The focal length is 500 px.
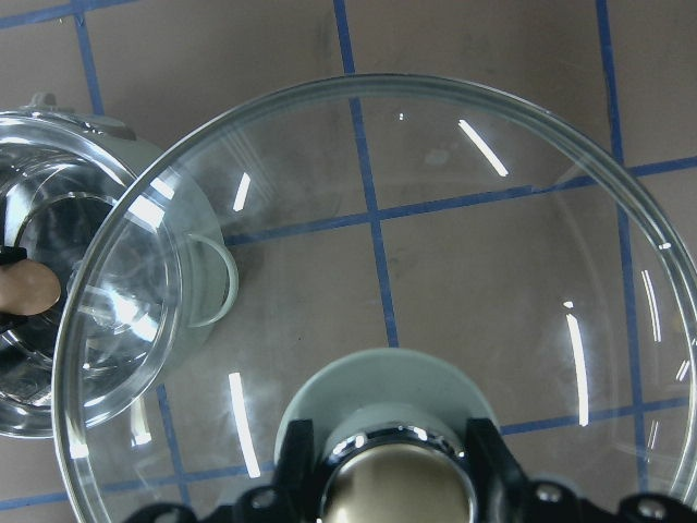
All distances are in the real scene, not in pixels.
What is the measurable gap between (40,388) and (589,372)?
0.508 meters

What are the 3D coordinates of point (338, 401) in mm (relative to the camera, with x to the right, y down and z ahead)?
(-5, 43, 151)

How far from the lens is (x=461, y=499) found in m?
0.128

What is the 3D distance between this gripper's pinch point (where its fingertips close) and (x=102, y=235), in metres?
0.125

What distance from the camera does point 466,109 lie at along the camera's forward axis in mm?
188

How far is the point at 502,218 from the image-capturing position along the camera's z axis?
0.484 metres

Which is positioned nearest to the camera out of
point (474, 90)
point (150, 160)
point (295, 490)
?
point (295, 490)

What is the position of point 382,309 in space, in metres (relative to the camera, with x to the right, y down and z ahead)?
(0.027, 0.051, 0.497)

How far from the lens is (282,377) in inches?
19.92

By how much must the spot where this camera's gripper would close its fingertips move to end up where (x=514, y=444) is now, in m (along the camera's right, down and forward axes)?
(0.152, 0.129, 0.353)

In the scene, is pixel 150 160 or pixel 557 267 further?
pixel 557 267

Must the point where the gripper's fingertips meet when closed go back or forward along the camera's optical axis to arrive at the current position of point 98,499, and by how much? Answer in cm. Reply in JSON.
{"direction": "forward", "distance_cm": 3.1}

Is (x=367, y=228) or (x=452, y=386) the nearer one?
(x=452, y=386)

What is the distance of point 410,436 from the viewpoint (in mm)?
132

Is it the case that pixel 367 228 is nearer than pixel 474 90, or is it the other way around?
pixel 474 90

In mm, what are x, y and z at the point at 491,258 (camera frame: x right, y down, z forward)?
(133, 1, 489)

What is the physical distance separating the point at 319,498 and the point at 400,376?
42 millimetres

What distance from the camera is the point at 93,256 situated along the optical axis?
0.596 feet

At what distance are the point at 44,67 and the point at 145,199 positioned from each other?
1.273ft

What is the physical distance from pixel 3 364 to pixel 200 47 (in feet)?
1.105

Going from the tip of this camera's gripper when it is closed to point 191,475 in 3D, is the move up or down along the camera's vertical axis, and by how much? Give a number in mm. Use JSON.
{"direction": "down", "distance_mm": 127}

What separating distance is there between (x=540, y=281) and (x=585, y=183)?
102 millimetres

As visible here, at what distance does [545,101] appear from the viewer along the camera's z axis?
1.541 ft

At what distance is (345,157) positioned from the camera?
462 millimetres

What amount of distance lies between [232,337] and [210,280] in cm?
8.8

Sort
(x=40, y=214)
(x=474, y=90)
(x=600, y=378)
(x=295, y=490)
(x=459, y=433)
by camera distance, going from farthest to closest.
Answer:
(x=600, y=378) → (x=40, y=214) → (x=474, y=90) → (x=459, y=433) → (x=295, y=490)

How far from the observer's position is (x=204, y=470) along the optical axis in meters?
0.447
